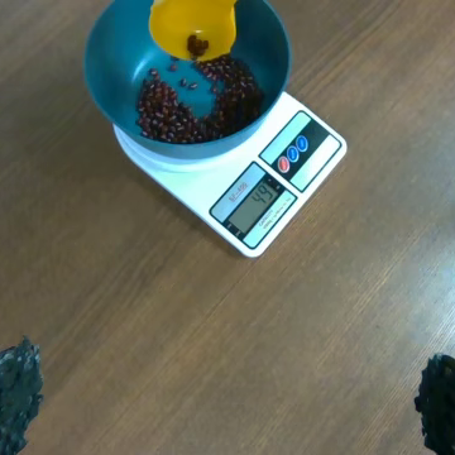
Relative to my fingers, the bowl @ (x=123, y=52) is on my left.
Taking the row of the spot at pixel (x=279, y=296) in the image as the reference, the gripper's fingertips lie below it.
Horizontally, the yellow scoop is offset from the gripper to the left.
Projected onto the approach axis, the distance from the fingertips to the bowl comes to 0.338 m.
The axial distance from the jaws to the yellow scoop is 0.268 m.
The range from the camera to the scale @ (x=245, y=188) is 0.391 m.
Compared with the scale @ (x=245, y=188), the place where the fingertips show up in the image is lower.
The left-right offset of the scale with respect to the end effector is 0.008 m right.
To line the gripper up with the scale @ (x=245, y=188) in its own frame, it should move 0.008 m right and 0.066 m down.
